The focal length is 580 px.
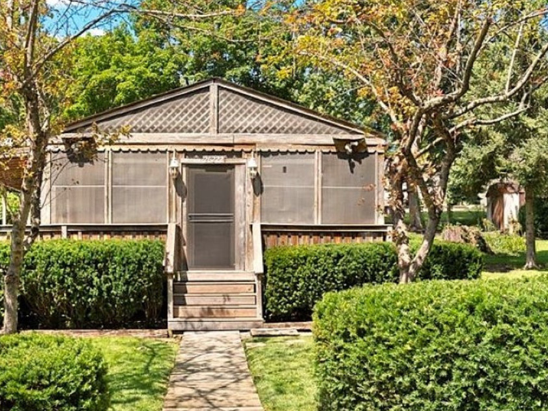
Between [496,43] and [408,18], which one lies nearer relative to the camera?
[408,18]

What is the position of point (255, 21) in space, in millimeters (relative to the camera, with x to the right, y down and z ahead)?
(-198, -1858, 5853)

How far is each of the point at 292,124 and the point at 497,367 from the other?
8667mm

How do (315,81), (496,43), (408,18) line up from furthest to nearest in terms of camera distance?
(315,81)
(496,43)
(408,18)

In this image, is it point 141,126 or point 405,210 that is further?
point 141,126

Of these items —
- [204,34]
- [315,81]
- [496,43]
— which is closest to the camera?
[204,34]

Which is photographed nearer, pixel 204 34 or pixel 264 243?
pixel 204 34

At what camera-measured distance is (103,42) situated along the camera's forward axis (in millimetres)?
12017

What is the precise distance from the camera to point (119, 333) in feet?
27.8

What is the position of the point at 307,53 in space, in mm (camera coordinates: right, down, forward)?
(379, -1821, 7028)

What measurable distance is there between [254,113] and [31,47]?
7.05 m

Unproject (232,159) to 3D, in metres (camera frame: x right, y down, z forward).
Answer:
(-0.81, -0.89, 11.08)

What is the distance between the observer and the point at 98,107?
23914 mm

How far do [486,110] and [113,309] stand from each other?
12.4 metres

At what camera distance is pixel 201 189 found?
11.0m

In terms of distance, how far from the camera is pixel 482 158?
1785 centimetres

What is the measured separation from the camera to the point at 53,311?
335 inches

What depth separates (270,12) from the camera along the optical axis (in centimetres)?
585

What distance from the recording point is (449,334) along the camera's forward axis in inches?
131

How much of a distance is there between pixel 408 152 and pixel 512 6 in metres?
1.93

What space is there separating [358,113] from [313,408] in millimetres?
16224

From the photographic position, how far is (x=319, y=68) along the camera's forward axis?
7.91m

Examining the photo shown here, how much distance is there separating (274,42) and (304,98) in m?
15.4
